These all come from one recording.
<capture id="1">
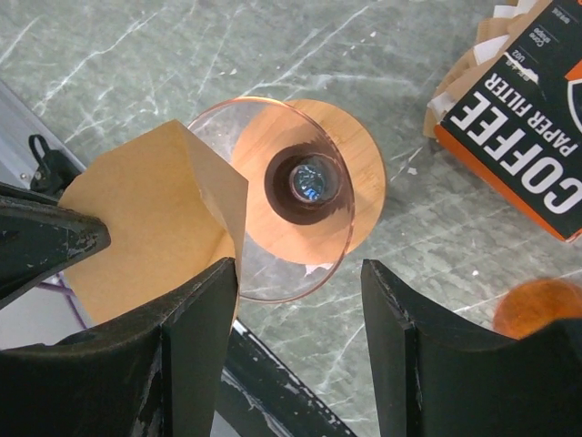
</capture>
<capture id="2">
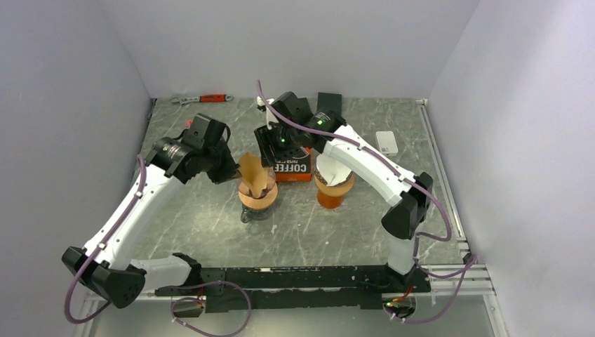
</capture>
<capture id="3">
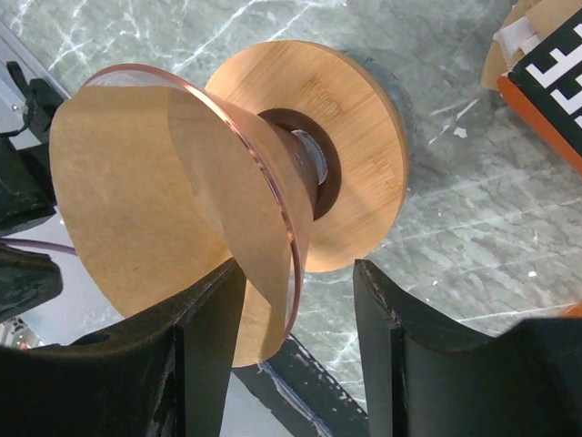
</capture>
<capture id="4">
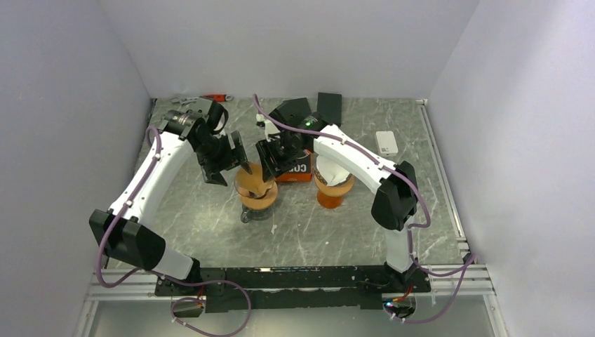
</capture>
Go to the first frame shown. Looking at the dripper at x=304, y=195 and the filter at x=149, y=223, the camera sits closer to the filter.
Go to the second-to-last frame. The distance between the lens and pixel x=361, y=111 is 17.1 cm.
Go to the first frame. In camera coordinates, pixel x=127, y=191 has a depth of 16.2 cm.
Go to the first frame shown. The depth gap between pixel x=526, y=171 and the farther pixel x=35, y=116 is 23.4 cm.
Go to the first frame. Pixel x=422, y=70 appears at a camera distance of 34.1 cm.
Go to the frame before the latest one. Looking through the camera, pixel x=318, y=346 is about 39.5 cm away.
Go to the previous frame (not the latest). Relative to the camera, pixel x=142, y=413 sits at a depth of 6.4 cm.
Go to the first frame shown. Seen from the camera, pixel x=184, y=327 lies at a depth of 9.1 cm.
